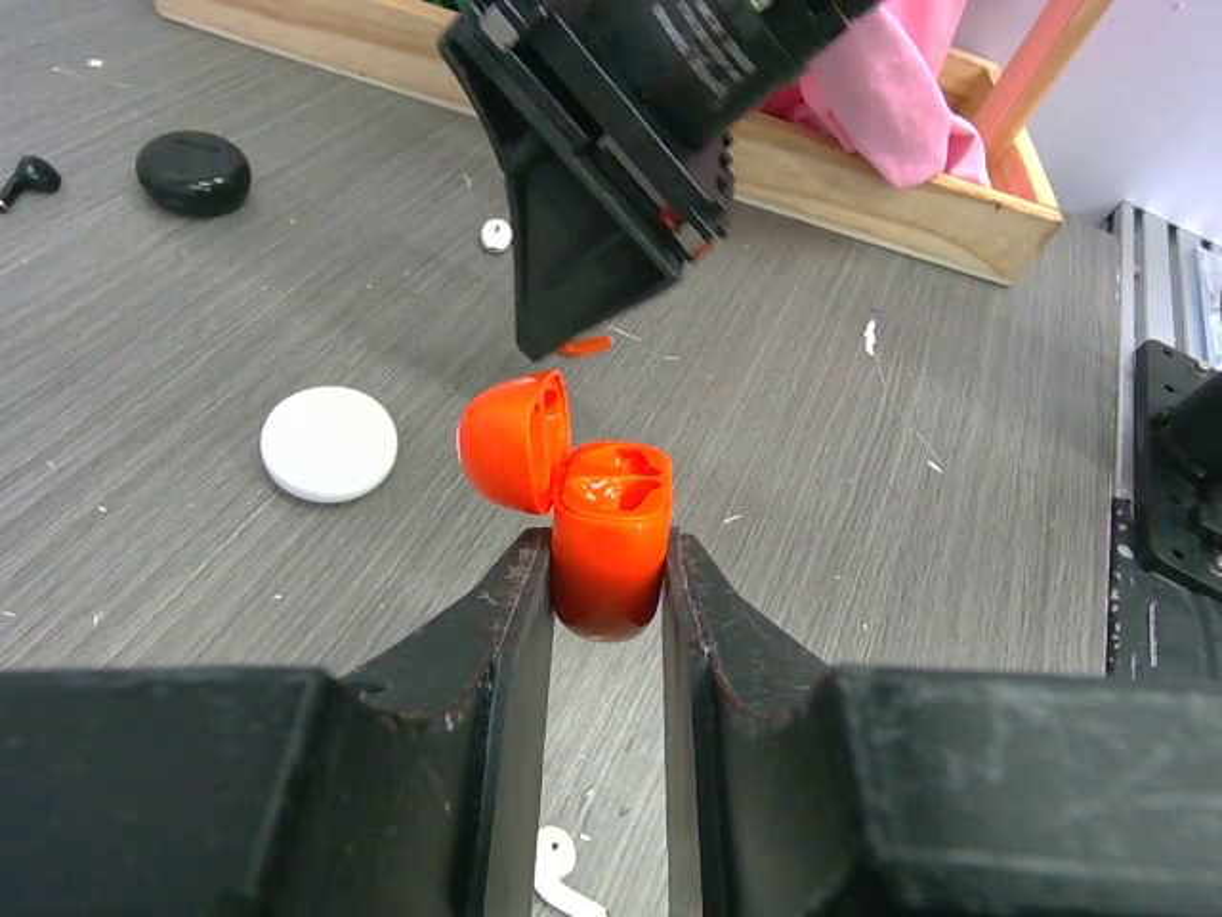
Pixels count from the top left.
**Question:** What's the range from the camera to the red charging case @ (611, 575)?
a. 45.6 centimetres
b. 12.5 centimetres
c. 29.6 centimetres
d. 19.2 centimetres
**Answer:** b

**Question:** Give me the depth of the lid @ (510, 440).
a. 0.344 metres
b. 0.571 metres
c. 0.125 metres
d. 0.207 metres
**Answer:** c

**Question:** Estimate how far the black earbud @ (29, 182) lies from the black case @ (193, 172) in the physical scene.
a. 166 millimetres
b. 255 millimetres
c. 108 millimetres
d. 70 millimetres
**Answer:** d

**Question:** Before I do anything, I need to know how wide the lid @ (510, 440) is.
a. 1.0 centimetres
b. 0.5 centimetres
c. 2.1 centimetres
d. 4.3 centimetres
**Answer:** c

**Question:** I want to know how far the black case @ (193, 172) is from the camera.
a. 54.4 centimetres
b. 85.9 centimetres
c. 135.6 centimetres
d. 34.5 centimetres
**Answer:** d

